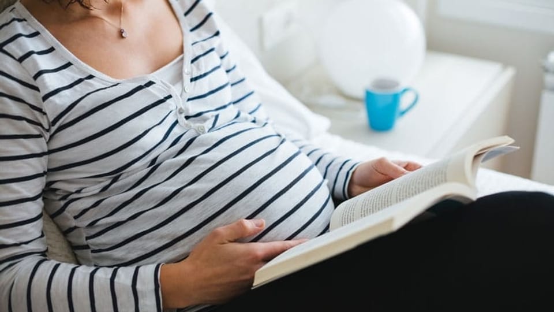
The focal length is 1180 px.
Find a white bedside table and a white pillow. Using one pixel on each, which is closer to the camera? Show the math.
White bedside table: at (435, 113), depth ≈ 200.3 cm
White pillow: at (272, 90), depth ≈ 175.7 cm
Compare the depths: 175.7 < 200.3
Answer: white pillow
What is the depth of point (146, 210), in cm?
140.2
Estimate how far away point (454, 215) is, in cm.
130.0
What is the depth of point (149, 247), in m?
1.403
